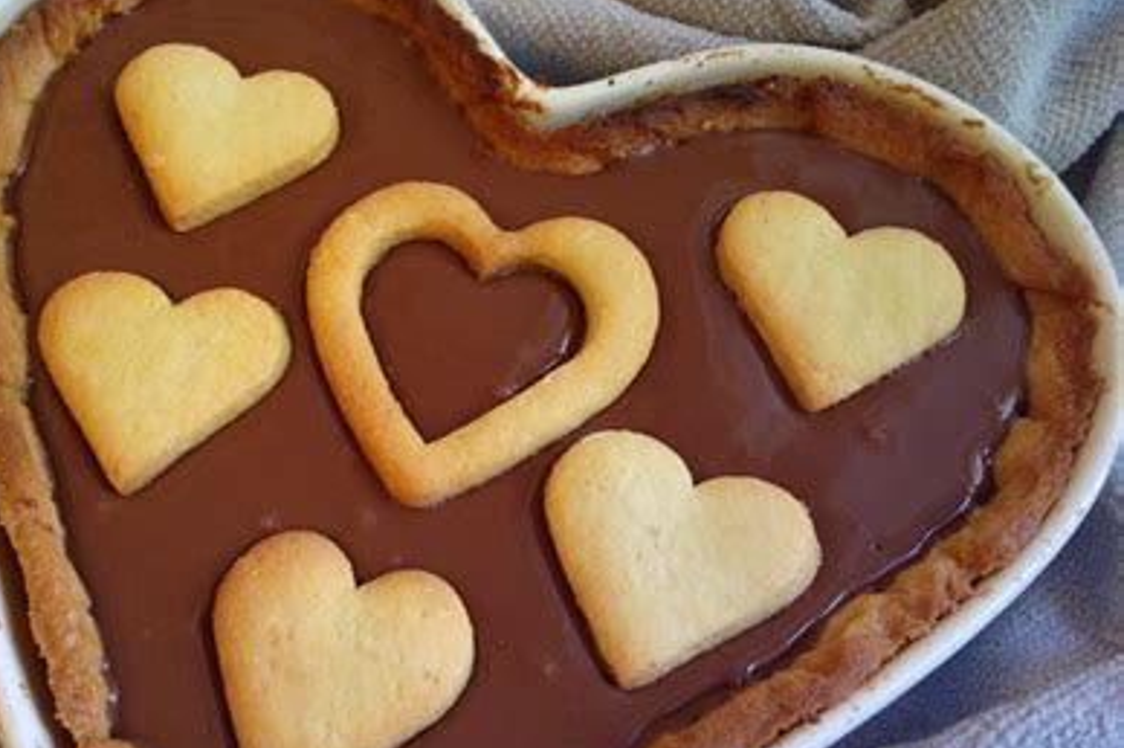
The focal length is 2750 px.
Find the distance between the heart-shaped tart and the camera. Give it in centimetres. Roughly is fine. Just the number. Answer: 50
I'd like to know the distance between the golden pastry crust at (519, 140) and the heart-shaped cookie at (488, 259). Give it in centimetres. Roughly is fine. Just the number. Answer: 3
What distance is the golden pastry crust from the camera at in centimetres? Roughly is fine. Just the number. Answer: 54
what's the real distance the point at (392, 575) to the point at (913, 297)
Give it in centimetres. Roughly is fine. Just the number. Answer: 11
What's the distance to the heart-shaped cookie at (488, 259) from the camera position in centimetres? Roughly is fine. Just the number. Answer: 52
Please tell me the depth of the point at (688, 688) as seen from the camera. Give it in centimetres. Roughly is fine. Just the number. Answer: 49
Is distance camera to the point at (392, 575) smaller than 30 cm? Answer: Nope.
